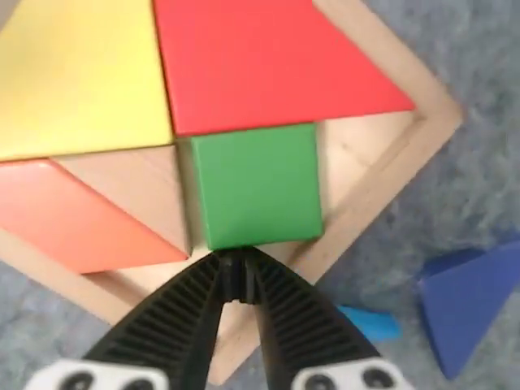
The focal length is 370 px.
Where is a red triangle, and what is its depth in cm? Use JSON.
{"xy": [261, 57], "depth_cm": 10.0}
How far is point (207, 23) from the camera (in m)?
0.097
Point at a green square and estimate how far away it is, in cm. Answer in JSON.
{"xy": [255, 182], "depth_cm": 10.9}
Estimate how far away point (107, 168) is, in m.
0.105
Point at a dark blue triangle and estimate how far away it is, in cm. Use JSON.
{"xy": [475, 301], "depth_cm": 12.6}
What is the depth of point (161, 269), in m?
0.121
